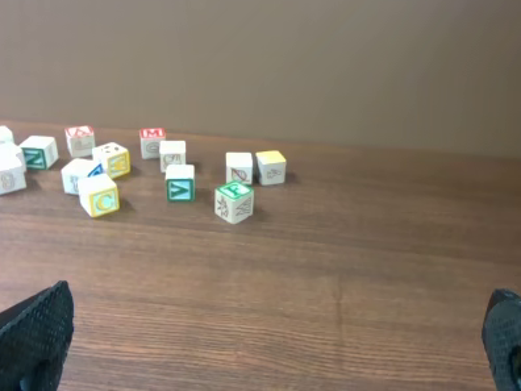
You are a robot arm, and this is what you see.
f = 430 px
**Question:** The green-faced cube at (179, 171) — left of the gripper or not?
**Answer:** yes

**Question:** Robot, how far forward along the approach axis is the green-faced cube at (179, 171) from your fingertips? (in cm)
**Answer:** ~34.6 centimetres

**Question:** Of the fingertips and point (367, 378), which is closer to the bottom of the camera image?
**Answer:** point (367, 378)

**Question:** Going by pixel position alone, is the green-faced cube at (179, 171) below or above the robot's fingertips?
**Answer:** above

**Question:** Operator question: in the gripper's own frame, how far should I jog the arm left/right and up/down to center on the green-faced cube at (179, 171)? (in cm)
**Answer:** left: 11.1 centimetres and down: 14.2 centimetres

